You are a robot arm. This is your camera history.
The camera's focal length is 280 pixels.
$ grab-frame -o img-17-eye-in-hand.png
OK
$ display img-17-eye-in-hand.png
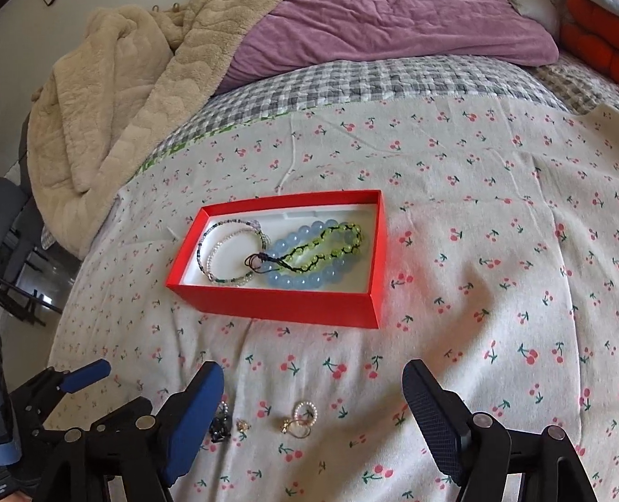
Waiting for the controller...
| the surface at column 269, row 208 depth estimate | 257 mm. |
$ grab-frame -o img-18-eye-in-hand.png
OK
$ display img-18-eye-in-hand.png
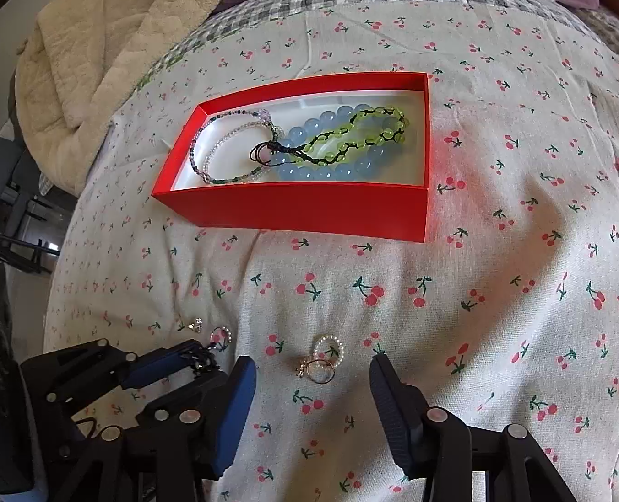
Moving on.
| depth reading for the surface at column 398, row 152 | 140 mm. |
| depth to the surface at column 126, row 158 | 317 mm. |
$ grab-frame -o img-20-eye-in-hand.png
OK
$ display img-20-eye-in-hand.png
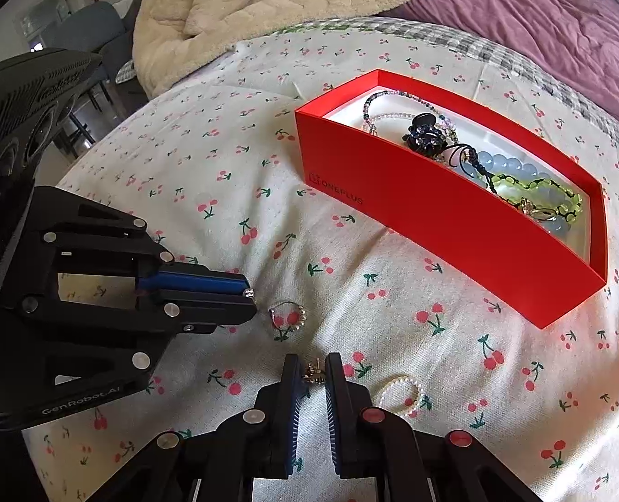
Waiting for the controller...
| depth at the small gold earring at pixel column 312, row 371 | 118 mm. |
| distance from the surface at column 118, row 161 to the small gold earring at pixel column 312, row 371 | 334 mm. |
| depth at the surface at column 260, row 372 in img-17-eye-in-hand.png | 209 mm. |
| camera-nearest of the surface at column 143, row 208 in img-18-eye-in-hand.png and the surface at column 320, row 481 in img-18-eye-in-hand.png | The surface at column 320, row 481 in img-18-eye-in-hand.png. |
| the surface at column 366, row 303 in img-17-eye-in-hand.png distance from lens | 172 mm. |
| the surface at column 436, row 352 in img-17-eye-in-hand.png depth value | 171 mm. |
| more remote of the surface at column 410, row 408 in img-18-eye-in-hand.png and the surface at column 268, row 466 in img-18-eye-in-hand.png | The surface at column 268, row 466 in img-18-eye-in-hand.png. |
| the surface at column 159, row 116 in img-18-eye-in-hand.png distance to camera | 320 mm. |
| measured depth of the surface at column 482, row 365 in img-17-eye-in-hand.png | 151 mm. |
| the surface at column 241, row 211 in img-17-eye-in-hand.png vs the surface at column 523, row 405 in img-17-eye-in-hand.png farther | The surface at column 241, row 211 in img-17-eye-in-hand.png. |
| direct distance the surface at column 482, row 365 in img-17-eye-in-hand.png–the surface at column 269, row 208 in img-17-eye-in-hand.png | 217 mm. |
